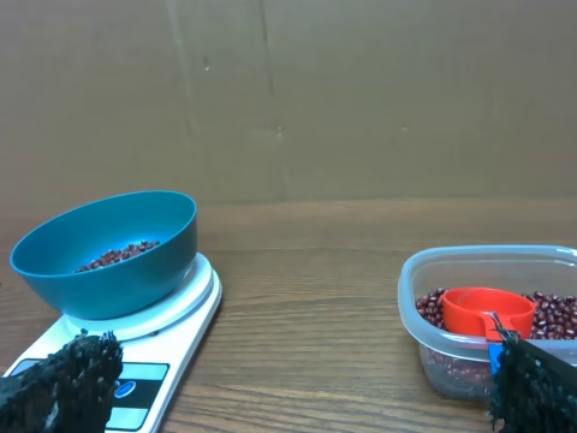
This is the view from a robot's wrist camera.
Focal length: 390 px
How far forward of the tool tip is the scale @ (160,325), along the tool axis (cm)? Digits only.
20.0
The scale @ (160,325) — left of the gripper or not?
Yes.
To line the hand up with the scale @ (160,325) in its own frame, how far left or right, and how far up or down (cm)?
left 13.5, down 16.1
